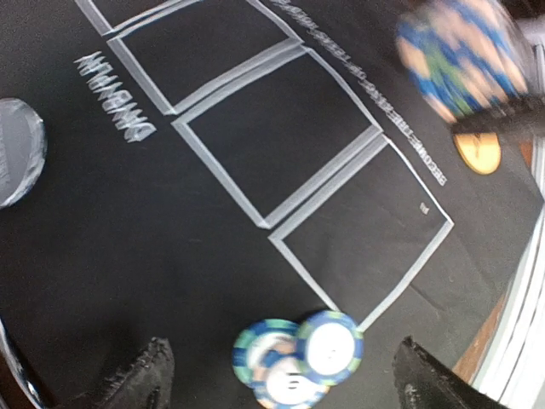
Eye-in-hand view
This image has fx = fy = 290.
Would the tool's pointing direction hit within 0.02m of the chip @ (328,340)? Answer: No.
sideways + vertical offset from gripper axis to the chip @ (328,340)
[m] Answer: The sideways and vertical offset from the gripper's axis to the chip @ (328,340) is 0.023m right and 0.027m down.
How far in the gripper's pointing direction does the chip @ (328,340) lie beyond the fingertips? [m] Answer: The along-axis distance from the fingertips to the chip @ (328,340) works out to 0.031m.
